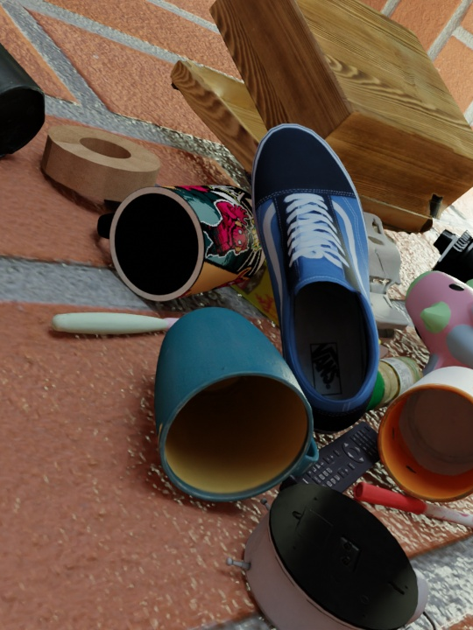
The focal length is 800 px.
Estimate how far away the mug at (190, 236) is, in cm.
62.1
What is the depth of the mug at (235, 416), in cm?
47.8
